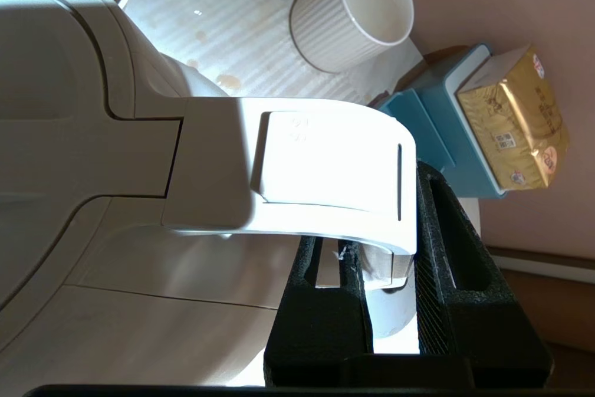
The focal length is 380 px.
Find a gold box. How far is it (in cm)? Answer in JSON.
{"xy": [506, 97], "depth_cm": 39.1}
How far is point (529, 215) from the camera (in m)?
0.748
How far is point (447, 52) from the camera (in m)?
0.522
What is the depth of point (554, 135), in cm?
42.8
